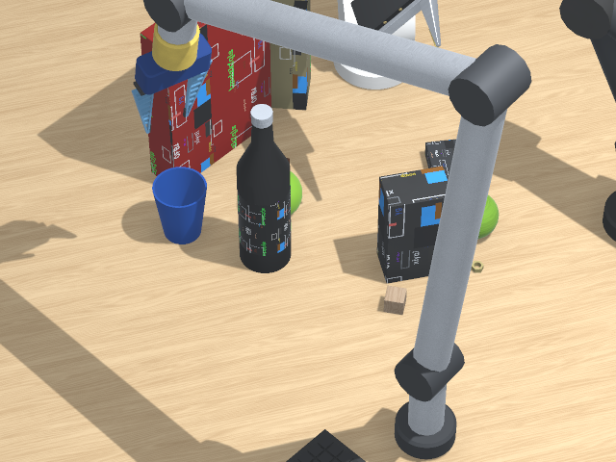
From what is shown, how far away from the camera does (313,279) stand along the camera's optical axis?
323.4cm

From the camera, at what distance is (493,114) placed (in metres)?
2.45

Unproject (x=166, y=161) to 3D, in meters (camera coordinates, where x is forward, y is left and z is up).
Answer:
(3.312, 0.210, 0.104)

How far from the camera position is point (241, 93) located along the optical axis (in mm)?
3330

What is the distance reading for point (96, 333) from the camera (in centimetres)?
317.0

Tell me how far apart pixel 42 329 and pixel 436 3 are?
0.73m

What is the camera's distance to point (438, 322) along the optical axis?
281.1 centimetres

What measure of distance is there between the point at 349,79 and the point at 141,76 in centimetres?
67.9

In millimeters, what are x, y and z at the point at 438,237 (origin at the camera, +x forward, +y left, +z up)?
(2696, -158, -8)

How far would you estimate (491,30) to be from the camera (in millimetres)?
3570

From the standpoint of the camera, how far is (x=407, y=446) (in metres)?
3.01

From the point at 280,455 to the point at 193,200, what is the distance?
0.45 m

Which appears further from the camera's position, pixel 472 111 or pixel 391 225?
pixel 391 225

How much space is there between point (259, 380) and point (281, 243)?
0.700ft

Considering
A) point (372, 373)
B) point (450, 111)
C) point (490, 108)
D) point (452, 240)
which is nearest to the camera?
point (490, 108)

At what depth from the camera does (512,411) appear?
10.103 feet

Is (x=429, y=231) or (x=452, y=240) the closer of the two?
(x=452, y=240)
